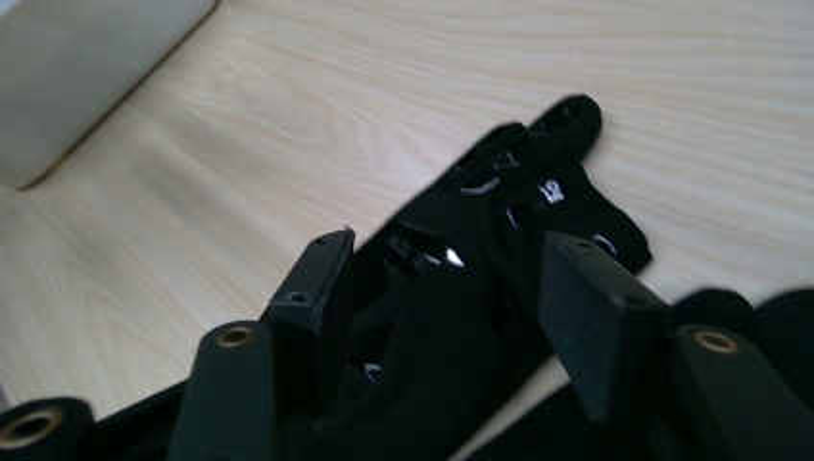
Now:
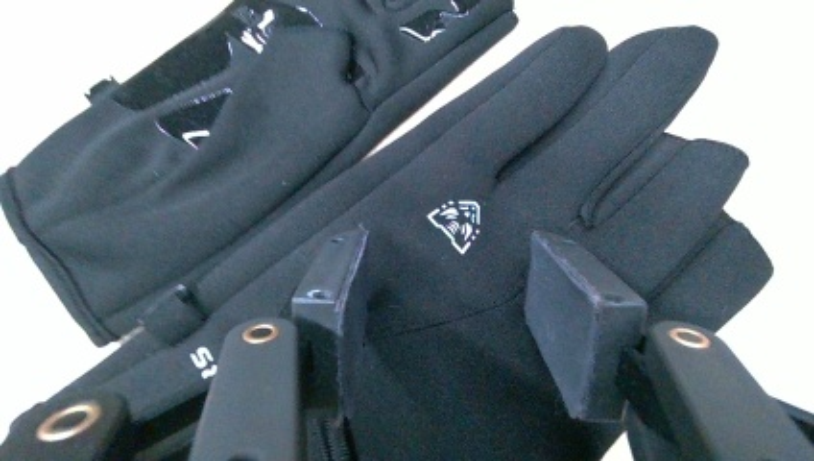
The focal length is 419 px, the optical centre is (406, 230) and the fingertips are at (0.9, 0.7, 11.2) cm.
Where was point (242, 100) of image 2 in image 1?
[405, 336]
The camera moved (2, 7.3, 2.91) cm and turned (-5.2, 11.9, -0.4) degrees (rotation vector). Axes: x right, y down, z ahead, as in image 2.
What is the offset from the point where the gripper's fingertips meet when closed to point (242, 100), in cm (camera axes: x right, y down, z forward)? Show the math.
Same point in image 1: (405, 336)
Lens distortion: small
With the camera's turn undone = (405, 336) rotated by (5.2, -11.9, 0.4) degrees = (317, 298)
Shift in y = 298 - 100 = 198 px
Pixels from centre = 298 - 230 = 68 px
Depth = (focal length * move down - pixels from centre * move ahead) / shift = (419 * 7.3 - 68 * 2.91) / 198 = (3058.7 - 197.88) / 198 = 2860.82 / 198 = 14.4 cm
Right of the camera = (x - centre x) * depth / focal length = (242 - 406) * 14.4 / 419 = -5.6 cm
Down from the camera = (y - centre y) * depth / focal length = (100 - 230) * 14.4 / 419 = -4.5 cm
From the fingertips = (right, down, depth) - fingertips = (-5.6, -4.5, 14.4) - (0.9, 0.7, 11.2) = (-6.5, -5.2, 3.2) cm
Between the fingers? no
